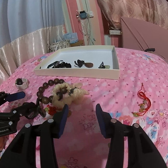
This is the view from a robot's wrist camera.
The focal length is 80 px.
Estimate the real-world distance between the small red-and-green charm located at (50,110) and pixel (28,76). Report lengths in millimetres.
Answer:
About 274mm.
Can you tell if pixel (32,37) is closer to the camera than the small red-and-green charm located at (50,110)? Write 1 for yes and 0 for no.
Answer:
0
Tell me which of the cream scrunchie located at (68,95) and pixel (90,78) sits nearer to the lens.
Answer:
The cream scrunchie located at (68,95).
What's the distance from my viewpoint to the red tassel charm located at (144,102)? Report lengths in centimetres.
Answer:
About 14.1cm.
